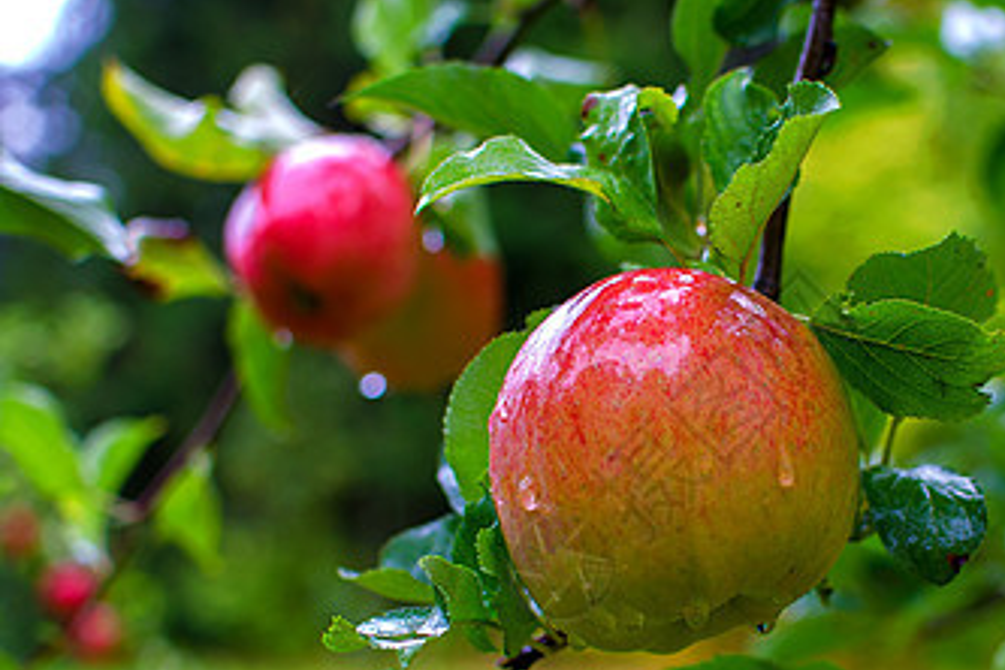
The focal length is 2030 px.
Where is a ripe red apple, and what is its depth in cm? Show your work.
Pixel: (671, 460)
Endpoints: (611, 650), (728, 282)
Size in pixels = sqrt((728 - 611)^2 + (650 - 282)^2) = 386 px
True size: about 7.1 cm
Distance = focal length * true size / size in pixels = 2030 * 7.1 / 386 = 37.3 cm
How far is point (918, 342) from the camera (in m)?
0.386
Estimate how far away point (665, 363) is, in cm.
37.6
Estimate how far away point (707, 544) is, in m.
0.368
